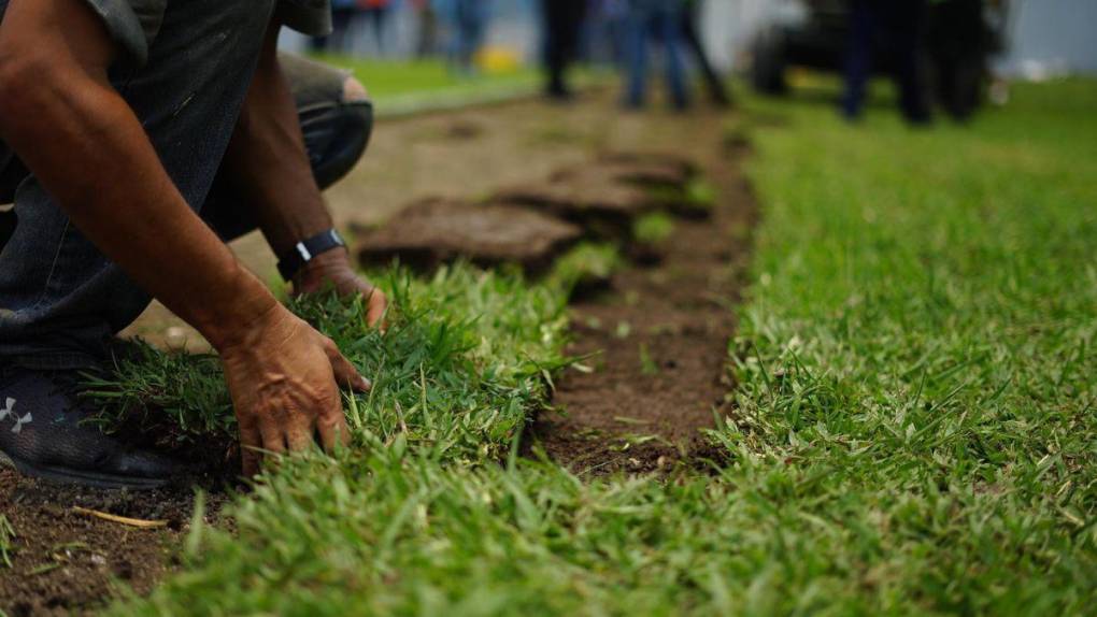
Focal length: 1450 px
<question>What's the distance to the black wristwatch at pixel (308, 253) from the camera position in metres?</question>
<answer>1.59</answer>
